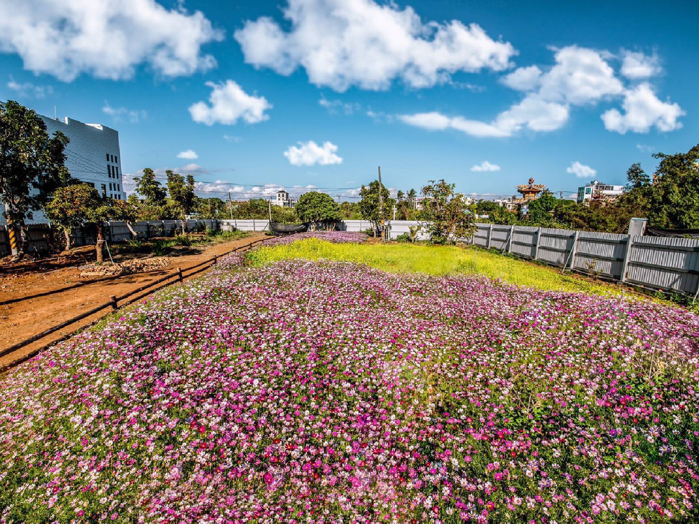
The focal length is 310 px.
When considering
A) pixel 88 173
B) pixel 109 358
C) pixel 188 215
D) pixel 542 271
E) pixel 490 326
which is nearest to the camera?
pixel 109 358

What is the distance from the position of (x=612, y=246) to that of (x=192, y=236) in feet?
115

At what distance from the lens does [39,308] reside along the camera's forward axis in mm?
10161

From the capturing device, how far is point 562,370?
6112mm

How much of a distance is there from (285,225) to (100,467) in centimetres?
3685

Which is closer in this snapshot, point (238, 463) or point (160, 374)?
point (238, 463)

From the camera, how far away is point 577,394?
17.8 feet

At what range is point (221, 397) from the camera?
5248 mm

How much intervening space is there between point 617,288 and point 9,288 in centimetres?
2428

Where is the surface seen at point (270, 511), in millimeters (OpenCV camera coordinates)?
(-886, 2788, 3492)

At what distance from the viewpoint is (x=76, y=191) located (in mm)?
16046

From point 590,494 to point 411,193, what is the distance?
6294 centimetres

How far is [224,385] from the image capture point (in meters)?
5.53

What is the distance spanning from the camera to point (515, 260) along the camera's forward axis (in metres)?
20.1

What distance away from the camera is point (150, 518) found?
3414mm

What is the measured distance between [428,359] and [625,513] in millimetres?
3250

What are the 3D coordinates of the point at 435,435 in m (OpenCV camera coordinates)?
(1.26, 2.54, 4.62)

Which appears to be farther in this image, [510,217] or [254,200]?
[254,200]

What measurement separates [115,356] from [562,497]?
7.73 metres

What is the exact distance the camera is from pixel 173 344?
6879mm

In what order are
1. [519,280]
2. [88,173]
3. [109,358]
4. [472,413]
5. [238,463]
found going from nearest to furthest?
[238,463], [472,413], [109,358], [519,280], [88,173]

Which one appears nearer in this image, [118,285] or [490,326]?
[490,326]

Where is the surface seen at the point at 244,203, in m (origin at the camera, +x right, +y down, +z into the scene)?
(-21.02, -11.72, 62.12)
